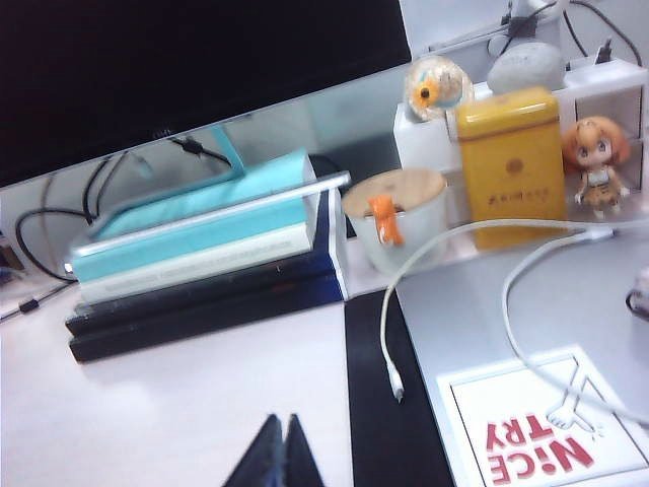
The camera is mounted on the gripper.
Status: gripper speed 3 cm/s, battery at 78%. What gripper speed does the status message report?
The reported gripper speed is 3 cm/s.
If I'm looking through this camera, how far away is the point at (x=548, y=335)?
31 cm.
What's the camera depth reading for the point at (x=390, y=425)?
30 cm.
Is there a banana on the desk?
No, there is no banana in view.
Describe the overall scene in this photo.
A cluttered desk is seen at a tilt, with a stack of books under a dark screen. Behind a pale cable are a yellow container, a white cup with a wooden-looking lid and a small orange-haired figurine. A sticker or card with red lettering lies on a grey surface in the foreground.
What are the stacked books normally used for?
Reading
